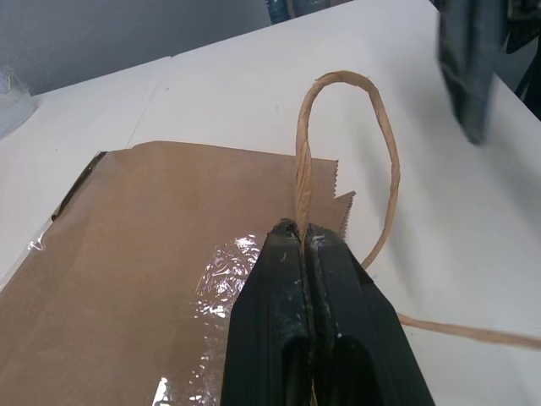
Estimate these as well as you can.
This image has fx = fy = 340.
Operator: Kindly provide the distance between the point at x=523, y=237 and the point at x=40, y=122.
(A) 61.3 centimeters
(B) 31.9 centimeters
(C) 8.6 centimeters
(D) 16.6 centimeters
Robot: (A) 61.3 centimeters
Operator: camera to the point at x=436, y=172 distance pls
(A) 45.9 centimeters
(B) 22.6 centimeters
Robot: (B) 22.6 centimeters
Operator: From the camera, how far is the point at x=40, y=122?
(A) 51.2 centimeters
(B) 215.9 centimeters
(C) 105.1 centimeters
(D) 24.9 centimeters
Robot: (A) 51.2 centimeters
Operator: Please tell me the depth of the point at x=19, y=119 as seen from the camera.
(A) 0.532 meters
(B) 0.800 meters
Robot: (A) 0.532 meters
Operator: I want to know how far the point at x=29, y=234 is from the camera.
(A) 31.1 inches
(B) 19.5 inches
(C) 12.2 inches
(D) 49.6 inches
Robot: (C) 12.2 inches
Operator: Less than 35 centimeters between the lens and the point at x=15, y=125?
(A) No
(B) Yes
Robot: (A) No
